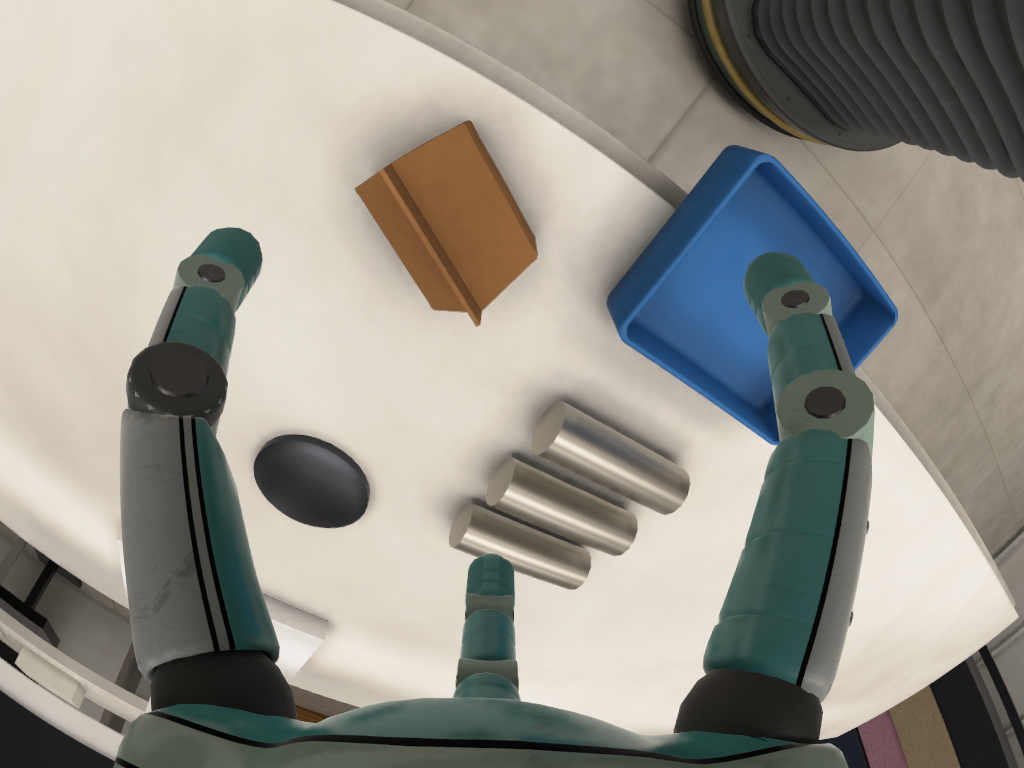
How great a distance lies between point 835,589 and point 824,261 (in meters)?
0.298

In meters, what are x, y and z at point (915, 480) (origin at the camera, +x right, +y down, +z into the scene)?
(0.450, 0.108, 0.397)

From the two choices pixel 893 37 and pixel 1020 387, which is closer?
pixel 893 37

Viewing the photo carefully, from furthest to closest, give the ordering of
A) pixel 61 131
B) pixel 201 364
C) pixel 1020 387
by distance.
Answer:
1. pixel 1020 387
2. pixel 61 131
3. pixel 201 364

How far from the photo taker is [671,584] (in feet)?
1.531

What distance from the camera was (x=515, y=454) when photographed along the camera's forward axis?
0.360 metres

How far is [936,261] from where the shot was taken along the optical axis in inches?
39.39

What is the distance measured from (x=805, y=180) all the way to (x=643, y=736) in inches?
48.42

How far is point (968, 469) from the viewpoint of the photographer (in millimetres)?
1504

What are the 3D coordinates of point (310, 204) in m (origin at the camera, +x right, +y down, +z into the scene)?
(-0.119, -0.106, 0.255)

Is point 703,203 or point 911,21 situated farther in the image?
point 911,21

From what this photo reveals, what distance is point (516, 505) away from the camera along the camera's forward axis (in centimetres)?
33.4

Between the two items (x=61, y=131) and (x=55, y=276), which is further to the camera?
(x=55, y=276)

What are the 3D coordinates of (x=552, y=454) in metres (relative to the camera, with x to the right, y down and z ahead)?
(0.026, 0.045, 0.308)

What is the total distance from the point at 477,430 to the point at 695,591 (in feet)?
1.087

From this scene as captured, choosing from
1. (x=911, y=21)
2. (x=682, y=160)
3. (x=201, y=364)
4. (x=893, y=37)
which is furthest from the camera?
(x=682, y=160)

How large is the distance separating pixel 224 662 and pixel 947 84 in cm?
66.5

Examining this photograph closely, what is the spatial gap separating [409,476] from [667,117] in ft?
2.956

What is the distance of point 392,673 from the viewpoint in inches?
23.73

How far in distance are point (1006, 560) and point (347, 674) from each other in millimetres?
4033

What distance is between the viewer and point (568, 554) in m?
0.391

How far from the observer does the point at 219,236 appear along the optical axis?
0.099 metres

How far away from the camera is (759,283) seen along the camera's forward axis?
10.4 cm
